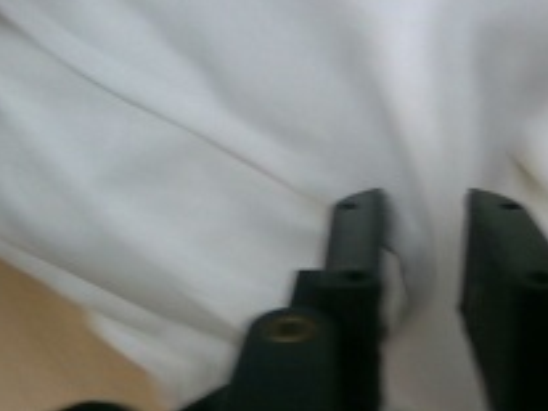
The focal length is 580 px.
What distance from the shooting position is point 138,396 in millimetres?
193

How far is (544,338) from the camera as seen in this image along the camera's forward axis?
0.07m

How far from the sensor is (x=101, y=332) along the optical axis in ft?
0.66

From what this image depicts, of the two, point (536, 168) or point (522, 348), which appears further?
point (536, 168)

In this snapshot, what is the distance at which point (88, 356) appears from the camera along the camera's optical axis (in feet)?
0.68

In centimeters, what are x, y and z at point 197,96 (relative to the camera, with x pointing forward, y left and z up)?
(16.1, 2.0, 2.9)

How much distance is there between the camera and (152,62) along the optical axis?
16.8 centimetres

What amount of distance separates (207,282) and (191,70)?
0.06 m

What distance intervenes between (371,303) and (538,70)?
0.387 ft

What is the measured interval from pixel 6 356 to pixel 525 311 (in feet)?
0.63

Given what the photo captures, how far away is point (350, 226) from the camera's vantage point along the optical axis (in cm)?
9.2

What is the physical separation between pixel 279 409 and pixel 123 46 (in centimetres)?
13.8

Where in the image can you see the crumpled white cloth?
(244,96)

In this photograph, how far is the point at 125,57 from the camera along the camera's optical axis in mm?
171

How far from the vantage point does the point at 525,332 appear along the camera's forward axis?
0.07 metres

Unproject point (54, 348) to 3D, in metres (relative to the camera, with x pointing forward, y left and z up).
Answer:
(0.210, 0.074, -0.049)
